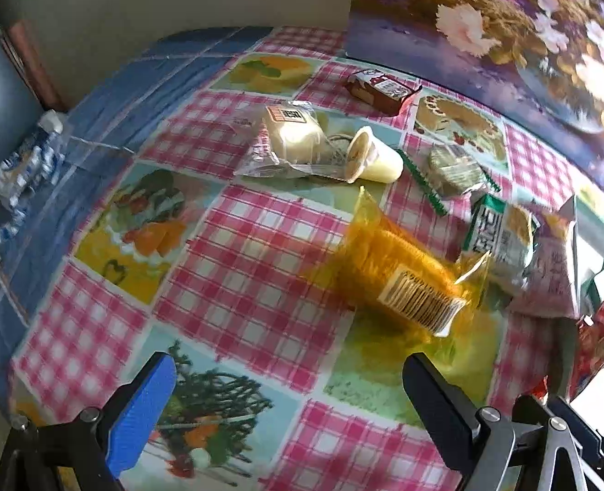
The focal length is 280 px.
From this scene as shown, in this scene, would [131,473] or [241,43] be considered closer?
[131,473]

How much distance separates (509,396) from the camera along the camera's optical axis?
0.455ft

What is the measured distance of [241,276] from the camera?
0.187 meters

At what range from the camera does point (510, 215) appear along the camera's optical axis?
168mm

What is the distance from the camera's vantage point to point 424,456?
127 mm

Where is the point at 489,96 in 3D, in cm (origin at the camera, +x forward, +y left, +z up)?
(27.6, -25.1, 20.7)

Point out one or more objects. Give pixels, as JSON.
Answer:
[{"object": "floral board", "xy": [518, 30]}]

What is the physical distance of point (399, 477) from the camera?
4.78 inches

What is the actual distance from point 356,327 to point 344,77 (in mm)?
293

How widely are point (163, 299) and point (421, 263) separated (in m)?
0.170

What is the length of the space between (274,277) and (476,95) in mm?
355

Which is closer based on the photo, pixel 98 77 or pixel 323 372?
pixel 323 372

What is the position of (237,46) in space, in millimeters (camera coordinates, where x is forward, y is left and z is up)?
(370, 98, 330)

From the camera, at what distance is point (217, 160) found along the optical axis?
239mm

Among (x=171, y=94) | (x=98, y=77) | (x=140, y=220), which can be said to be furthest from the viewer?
(x=98, y=77)

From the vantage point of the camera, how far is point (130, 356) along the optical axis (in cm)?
16.0

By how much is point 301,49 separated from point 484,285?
392 mm

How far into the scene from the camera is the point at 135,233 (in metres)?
0.207
